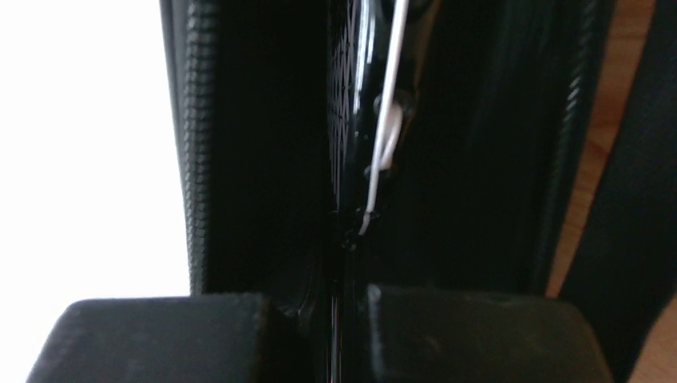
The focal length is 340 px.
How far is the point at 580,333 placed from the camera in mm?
32

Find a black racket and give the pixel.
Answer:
(345, 120)

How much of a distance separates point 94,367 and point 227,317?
0.039ft

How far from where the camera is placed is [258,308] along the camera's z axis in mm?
35

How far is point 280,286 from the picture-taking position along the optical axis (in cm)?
8.1

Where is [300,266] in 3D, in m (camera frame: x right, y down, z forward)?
(-0.009, 0.021, 0.094)

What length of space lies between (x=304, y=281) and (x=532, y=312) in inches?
2.33

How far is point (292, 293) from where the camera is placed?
3.02 inches

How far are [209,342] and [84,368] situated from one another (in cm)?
1.1

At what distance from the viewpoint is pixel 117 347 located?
0.031 metres

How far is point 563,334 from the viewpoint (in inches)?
1.23

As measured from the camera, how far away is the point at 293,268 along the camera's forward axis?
0.093 meters

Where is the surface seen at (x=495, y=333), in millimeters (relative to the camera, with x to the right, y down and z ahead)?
(15, 13, 31)

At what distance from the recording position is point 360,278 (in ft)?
0.283
